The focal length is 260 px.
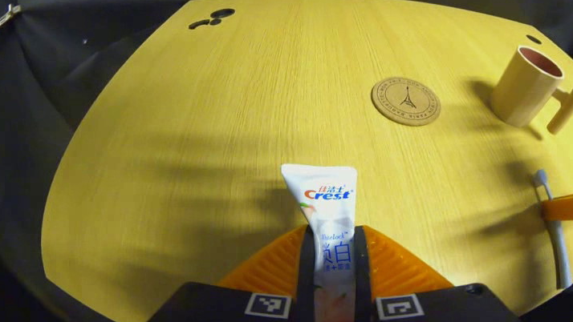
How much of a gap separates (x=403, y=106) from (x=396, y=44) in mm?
179

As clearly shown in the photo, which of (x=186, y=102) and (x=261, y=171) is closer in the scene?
(x=261, y=171)

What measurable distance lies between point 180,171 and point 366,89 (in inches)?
9.79

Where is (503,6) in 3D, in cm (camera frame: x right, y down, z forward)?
(60.9, -48.7, 40.4)

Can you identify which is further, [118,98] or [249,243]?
[118,98]

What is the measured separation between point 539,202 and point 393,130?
21.3cm

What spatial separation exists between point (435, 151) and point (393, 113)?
0.237ft

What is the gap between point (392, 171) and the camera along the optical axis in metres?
0.24

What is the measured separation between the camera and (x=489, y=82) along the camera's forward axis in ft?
0.99

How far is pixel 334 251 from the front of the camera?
0.412ft

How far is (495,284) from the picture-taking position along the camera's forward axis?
15.5 centimetres

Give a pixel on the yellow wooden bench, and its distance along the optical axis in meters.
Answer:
(210, 144), 0.269 meters

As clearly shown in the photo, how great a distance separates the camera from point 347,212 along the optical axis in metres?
0.14

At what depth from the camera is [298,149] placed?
26.1 cm

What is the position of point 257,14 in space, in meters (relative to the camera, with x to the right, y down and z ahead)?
(-0.076, -0.336, 0.449)

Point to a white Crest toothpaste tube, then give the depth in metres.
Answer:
[329, 240], 0.130 metres

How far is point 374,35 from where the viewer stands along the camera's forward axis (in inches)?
15.19

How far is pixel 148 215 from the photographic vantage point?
224 millimetres

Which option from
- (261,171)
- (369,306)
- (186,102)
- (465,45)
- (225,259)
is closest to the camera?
(369,306)
